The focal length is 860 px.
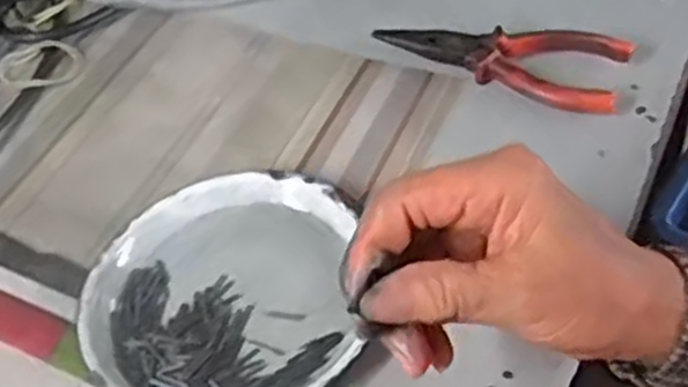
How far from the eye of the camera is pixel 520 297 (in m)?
0.288

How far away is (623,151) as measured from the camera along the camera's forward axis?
44.1 cm

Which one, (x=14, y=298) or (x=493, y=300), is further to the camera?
(x=14, y=298)

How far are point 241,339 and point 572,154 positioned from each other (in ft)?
0.636

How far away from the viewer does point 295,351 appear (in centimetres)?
38.9

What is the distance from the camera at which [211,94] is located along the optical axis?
0.505 metres

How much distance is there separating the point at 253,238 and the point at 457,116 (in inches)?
5.20

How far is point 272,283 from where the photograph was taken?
41.5cm

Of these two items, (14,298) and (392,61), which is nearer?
(14,298)

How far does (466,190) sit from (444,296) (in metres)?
0.037

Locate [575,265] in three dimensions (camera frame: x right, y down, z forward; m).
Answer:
(0.081, 0.025, 0.296)

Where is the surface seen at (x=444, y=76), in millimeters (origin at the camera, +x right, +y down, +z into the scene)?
(58, -67, 492)

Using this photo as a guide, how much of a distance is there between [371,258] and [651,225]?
0.270m

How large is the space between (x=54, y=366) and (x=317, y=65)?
220 mm

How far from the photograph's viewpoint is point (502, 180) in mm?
296

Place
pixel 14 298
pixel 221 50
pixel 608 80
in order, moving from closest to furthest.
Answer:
pixel 14 298, pixel 608 80, pixel 221 50

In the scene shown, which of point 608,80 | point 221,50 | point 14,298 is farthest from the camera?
point 221,50

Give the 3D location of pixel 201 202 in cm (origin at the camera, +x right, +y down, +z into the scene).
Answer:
(-7.0, 0.4, 44.4)

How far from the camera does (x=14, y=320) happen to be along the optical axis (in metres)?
0.424

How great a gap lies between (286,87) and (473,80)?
0.110 meters

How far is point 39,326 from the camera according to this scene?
16.50 inches

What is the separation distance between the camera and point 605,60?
47.4 cm

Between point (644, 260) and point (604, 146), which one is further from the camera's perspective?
point (604, 146)
